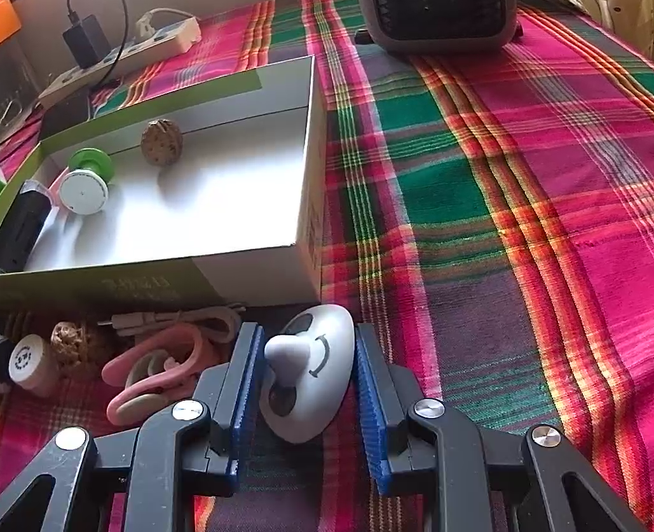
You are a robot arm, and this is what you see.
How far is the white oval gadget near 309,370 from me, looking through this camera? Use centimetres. 10.8 centimeters
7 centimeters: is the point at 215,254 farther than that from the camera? yep
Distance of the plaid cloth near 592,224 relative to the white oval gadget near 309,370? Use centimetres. 13.4 centimeters
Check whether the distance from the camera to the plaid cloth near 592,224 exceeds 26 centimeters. nope
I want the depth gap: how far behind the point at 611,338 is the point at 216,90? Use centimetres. 11.1 centimeters
